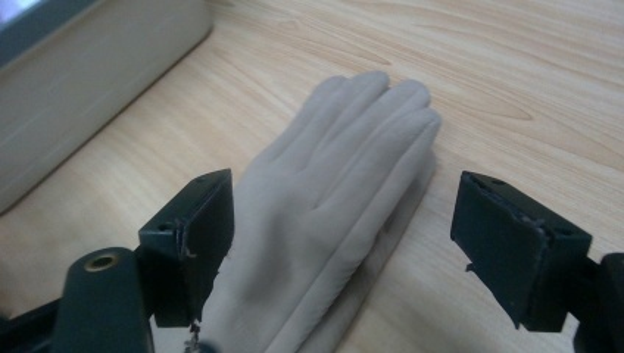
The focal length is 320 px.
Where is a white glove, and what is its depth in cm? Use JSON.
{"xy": [321, 187], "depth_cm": 15.7}
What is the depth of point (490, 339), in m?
0.139
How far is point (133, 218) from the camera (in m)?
0.204
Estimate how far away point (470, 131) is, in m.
0.193
